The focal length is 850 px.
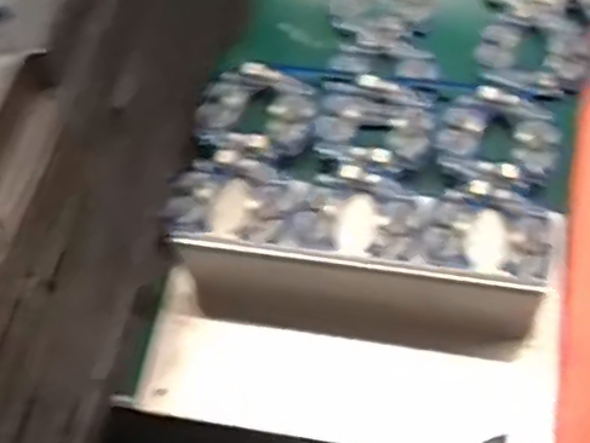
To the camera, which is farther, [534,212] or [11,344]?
[534,212]

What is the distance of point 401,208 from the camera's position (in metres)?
0.455

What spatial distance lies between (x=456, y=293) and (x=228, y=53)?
23.0cm

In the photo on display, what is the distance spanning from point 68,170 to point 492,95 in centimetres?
24.4

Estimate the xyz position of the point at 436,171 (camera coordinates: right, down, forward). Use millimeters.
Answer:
(79, -28, 468)

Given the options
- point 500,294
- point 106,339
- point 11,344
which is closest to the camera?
point 11,344

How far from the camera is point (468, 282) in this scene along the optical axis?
382 mm

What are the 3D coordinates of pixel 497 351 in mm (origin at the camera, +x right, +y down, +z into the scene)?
(99, 64, 411)

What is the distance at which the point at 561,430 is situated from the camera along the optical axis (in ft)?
1.275

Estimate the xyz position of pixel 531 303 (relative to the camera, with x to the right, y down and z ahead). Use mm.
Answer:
(108, 37, 381)

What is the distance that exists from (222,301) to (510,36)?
24.7 cm

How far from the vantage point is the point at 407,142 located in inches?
18.83

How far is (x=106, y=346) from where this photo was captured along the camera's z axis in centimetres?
42.2

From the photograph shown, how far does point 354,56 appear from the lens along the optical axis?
531 mm

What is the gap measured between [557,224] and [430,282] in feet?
0.326

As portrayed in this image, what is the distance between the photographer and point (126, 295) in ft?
1.426

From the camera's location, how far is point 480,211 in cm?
45.5

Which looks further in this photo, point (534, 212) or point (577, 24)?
point (577, 24)

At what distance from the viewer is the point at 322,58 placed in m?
0.516

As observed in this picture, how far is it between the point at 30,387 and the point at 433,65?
0.946 ft

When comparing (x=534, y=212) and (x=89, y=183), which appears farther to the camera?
(x=534, y=212)

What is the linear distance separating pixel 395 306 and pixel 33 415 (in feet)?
0.552

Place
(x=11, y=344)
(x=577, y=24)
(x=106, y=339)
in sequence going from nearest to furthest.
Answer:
(x=11, y=344), (x=106, y=339), (x=577, y=24)
